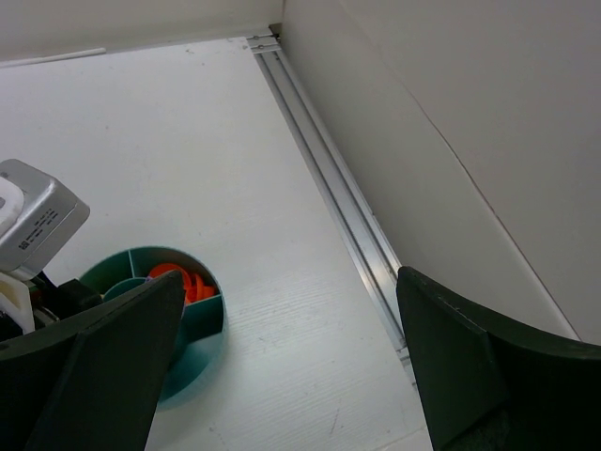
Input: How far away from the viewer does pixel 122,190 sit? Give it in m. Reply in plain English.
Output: Along the camera's viewing axis, pixel 122,190 is 0.500 metres out.
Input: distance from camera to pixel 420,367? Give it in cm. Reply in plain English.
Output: In camera coordinates, pixel 420,367 has a depth of 12.0 centimetres.
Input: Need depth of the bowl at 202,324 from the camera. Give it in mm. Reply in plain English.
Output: The camera is separated from the bowl at 202,324 by 388 millimetres.
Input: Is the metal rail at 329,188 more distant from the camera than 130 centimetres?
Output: nope
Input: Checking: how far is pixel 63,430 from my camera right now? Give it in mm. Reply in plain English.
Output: The depth of pixel 63,430 is 74 millimetres.
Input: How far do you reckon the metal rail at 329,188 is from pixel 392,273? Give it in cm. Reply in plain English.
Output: The segment joining the metal rail at 329,188 and pixel 392,273 has a length of 15.6 centimetres.
